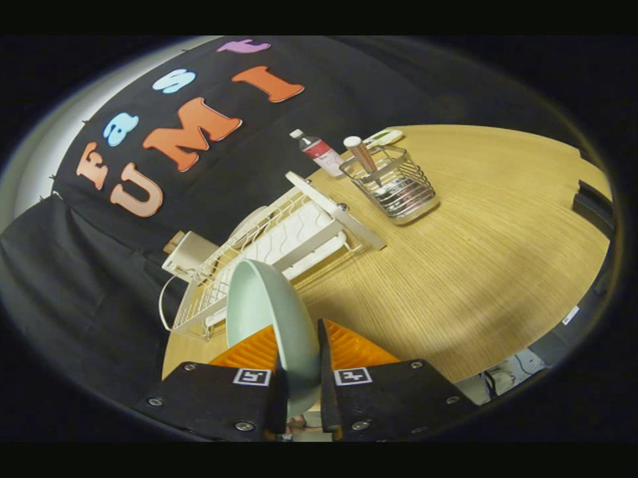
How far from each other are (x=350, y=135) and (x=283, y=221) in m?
0.485

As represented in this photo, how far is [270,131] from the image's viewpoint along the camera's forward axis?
2.202 ft

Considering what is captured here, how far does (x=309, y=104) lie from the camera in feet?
2.069

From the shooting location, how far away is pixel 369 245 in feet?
0.882

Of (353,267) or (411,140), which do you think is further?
(411,140)

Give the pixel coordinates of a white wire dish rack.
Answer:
(278, 245)

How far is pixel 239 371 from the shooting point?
68 millimetres

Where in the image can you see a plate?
(271, 312)

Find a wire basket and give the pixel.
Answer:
(397, 182)

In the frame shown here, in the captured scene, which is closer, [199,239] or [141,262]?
[199,239]

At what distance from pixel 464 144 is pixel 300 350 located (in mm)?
406

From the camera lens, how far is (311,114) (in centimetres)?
65.4

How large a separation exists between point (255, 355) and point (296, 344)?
22 millimetres

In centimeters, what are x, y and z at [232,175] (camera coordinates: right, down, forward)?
(-31.9, -27.8, 74.1)

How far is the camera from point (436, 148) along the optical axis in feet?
1.069

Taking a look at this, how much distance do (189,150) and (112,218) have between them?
595 millimetres

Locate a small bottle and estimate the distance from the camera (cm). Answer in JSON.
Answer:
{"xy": [319, 153], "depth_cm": 48.2}

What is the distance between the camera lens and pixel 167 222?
79.8cm

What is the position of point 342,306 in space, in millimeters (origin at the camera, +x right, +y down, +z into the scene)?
(27, 84, 227)

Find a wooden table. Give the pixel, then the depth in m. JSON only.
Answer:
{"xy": [464, 265], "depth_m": 0.166}

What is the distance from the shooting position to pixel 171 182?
0.707 meters
